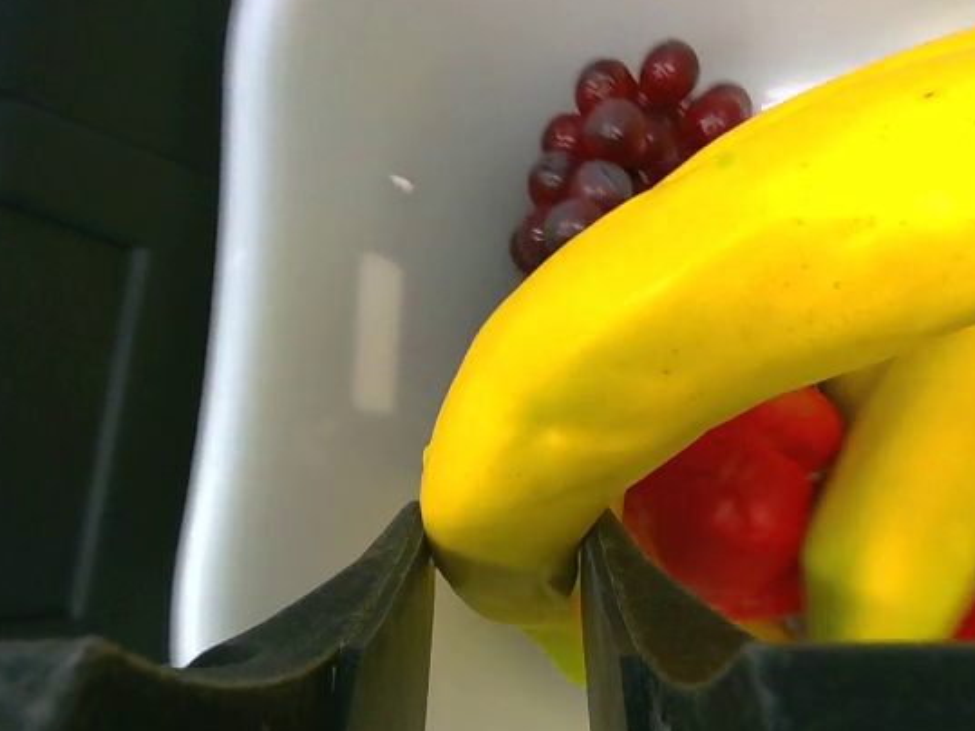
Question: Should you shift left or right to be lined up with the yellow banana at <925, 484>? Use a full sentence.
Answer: Compared with the jaws, the yellow banana at <925, 484> is off to the right.

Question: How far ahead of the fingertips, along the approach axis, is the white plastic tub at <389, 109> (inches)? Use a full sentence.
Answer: The remaining forward travel before the fingers are even with the white plastic tub at <389, 109> is 4.3 inches.

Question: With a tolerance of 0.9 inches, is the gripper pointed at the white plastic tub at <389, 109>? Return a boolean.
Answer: False

